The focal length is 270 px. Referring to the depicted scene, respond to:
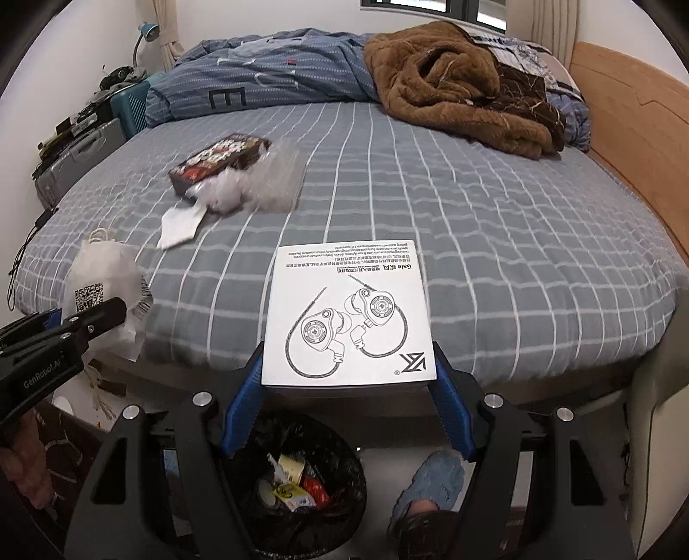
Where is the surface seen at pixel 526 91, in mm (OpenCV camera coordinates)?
(648, -699, 623)

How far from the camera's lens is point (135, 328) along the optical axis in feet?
0.449

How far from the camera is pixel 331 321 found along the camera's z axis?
0.108 metres

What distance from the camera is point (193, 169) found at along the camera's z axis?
313 millimetres

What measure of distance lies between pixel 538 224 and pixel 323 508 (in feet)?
2.270

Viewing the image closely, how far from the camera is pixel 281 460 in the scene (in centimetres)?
48.3

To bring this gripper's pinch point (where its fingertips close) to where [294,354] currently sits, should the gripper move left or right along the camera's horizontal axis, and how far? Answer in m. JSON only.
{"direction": "left", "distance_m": 0.023}

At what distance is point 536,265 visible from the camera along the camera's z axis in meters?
0.266

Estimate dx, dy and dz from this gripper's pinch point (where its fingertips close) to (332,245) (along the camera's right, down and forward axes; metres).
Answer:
(-0.010, -0.054, 0.000)

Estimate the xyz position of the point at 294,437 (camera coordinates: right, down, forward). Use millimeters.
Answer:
(-111, 309, 451)

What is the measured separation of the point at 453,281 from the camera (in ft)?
0.796

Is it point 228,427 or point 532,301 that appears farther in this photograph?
point 532,301

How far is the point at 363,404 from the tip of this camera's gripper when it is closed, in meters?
0.243

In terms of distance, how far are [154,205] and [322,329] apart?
40.7 cm

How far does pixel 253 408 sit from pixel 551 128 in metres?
0.855

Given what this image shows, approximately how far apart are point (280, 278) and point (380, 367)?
60 millimetres

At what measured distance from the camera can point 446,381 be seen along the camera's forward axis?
3.36 inches

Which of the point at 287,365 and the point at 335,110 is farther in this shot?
the point at 335,110

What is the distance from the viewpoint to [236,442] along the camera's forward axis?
0.065 m

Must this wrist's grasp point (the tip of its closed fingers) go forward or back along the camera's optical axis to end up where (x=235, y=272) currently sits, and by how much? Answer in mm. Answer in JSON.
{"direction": "forward", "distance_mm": 110}

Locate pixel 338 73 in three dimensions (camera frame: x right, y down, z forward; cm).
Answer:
(-4.1, -69.3, 68.9)

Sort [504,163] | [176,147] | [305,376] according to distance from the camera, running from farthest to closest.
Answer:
1. [176,147]
2. [504,163]
3. [305,376]

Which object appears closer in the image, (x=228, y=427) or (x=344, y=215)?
(x=228, y=427)

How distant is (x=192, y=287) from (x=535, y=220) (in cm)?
46.5

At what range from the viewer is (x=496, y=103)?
1.768 ft

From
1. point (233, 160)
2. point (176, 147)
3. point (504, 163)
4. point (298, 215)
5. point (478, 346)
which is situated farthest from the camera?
point (176, 147)

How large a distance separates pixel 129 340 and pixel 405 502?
2.035ft
